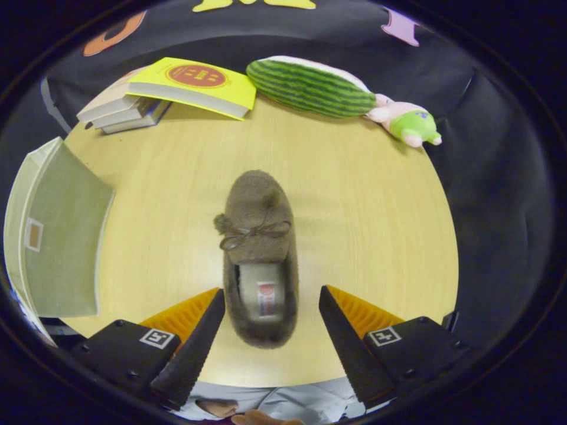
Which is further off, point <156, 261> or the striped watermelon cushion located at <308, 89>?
striped watermelon cushion located at <308, 89>
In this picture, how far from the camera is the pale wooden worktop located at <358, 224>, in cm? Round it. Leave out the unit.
31
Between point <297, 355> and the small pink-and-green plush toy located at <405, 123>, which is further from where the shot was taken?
small pink-and-green plush toy located at <405, 123>
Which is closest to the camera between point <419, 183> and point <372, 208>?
point <372, 208>
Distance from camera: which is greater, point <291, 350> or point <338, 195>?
point <338, 195>
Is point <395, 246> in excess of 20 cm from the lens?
yes
